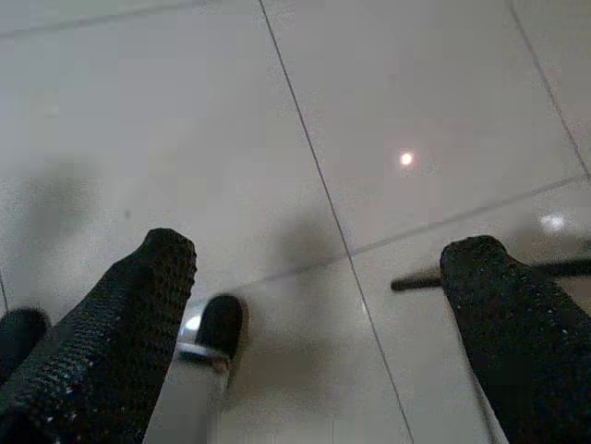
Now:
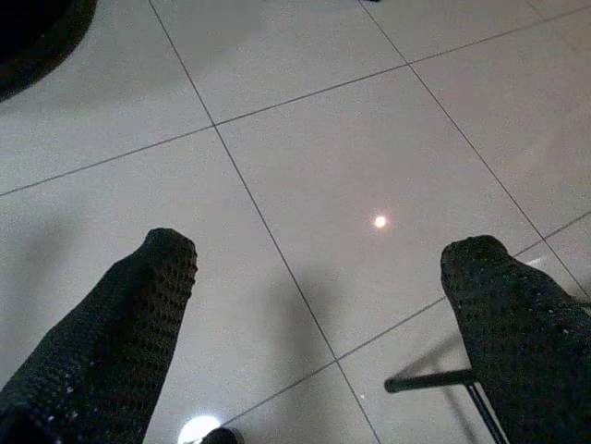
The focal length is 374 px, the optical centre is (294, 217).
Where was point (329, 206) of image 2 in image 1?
[366, 101]
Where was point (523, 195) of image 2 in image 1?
[576, 125]
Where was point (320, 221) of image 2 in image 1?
[355, 115]
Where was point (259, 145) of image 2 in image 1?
[302, 24]
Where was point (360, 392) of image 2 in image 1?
[366, 287]
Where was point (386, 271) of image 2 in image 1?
[414, 177]
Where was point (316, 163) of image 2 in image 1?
[360, 53]
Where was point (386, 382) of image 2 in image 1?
[393, 281]
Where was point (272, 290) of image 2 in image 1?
[295, 176]
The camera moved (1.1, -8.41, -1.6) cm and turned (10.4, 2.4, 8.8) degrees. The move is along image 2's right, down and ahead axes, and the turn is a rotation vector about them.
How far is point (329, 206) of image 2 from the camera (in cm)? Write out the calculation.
Same point in image 1: (366, 101)
Lens distortion: small
Corrected for the turn = (366, 101) rotated by (-10.4, -2.4, -8.8) degrees = (335, 165)
Shift in y = 165 - 206 = -41 px
Pixels from centre = 165 - 217 = -52 px
Depth = (focal length · move down - pixels from centre · move ahead) / shift = (374 · (-8.41) - (-52) · (-1.6)) / (-41) = (-3145.34 - 83.2) / (-41) = -3228.54 / (-41) = 78.7 cm
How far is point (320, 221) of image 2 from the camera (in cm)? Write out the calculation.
Same point in image 1: (355, 115)
Lens distortion: small
Corrected for the turn = (355, 115) rotated by (-10.4, -2.4, -8.8) degrees = (327, 179)
Shift in y = 179 - 221 = -42 px
Pixels from centre = 179 - 217 = -38 px
Depth = (focal length · move down - pixels from centre · move ahead) / shift = (374 · (-8.41) - (-38) · (-1.6)) / (-42) = (-3145.34 - 60.8) / (-42) = -3206.14 / (-42) = 76.3 cm
